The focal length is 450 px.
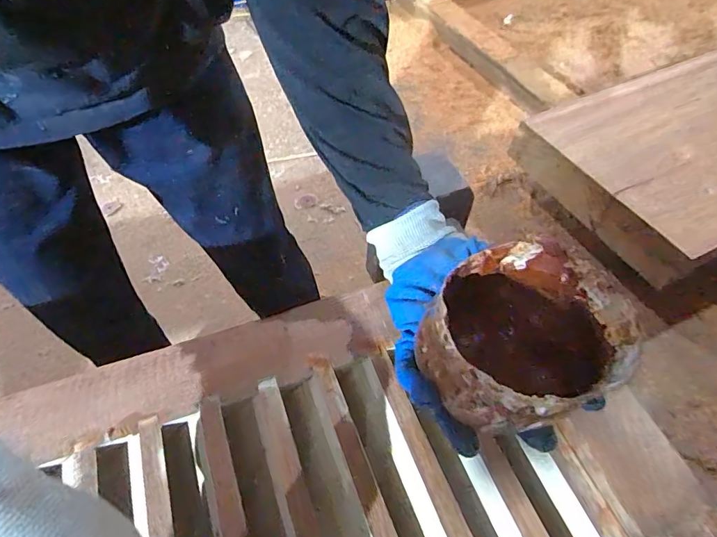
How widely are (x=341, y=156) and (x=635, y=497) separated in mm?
279

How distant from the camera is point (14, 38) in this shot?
0.307m

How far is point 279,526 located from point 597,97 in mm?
1569

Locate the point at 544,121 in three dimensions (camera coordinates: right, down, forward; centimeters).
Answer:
(59.2, -47.9, 152.7)

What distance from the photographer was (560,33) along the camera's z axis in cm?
200.5

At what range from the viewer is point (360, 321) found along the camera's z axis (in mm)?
344

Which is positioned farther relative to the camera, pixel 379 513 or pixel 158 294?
pixel 158 294

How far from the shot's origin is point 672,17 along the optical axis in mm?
2023

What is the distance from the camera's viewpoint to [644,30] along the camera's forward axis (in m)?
1.972

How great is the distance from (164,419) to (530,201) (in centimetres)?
131.9

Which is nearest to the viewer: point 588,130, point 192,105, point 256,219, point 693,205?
point 192,105

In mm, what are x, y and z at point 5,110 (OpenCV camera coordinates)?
(-314, -140, 364)

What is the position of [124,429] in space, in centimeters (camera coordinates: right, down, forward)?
(-15.4, 10.5, 28.4)

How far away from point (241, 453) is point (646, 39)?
227.7cm

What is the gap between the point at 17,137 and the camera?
0.389 meters

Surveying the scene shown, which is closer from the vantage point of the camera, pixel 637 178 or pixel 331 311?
pixel 331 311

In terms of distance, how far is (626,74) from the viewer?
5.768 ft

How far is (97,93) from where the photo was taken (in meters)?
0.393

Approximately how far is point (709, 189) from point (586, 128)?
1.280 ft

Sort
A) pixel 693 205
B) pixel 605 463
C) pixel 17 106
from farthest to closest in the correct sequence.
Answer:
pixel 693 205, pixel 17 106, pixel 605 463

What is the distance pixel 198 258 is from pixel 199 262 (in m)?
0.012

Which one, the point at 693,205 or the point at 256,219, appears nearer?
the point at 256,219

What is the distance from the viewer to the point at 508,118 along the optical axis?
1.624 meters
